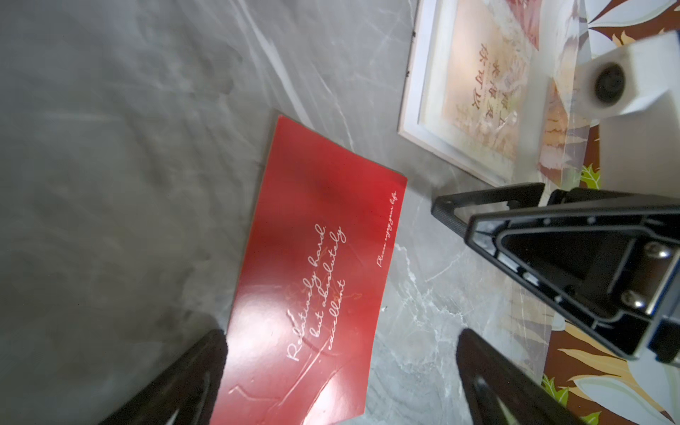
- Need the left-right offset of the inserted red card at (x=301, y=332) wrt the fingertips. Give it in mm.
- Roughly 19 millimetres left for the inserted red card at (x=301, y=332).
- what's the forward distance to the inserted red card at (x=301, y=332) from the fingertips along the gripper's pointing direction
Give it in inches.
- About 0.8 inches along the axis.
